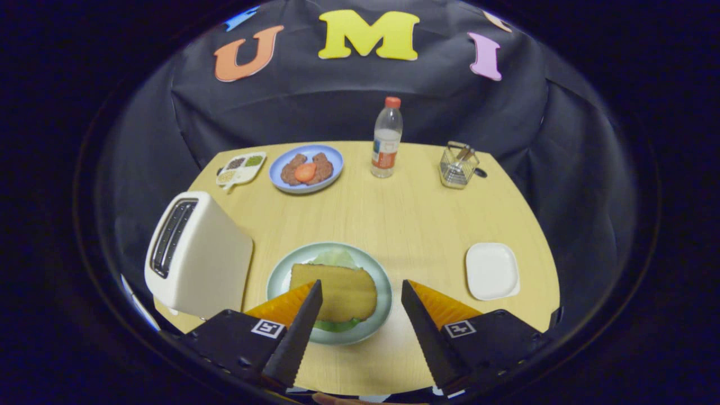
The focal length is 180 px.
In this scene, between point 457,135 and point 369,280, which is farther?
point 457,135

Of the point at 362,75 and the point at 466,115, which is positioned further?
the point at 466,115

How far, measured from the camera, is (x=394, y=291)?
27.4cm

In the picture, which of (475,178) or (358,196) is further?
(475,178)

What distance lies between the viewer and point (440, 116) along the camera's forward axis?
63.6 centimetres

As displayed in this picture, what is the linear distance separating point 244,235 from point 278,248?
0.075 metres

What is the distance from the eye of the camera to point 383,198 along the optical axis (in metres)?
0.438

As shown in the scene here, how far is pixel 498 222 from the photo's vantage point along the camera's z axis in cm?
39.5

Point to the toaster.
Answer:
(197, 256)

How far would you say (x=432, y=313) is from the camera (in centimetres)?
8.6

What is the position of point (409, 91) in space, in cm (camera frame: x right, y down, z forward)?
(17.0, -51.0, 55.3)

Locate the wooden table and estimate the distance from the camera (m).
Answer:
(405, 214), 0.408 m

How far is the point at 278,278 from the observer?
266 mm

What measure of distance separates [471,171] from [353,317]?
0.453 metres

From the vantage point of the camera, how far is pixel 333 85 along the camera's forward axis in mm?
529

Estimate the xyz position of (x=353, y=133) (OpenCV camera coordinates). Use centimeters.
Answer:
(-5.0, -35.5, 70.8)

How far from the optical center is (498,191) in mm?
485

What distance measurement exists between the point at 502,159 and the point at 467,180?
619mm

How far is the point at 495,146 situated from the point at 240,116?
124.1 cm
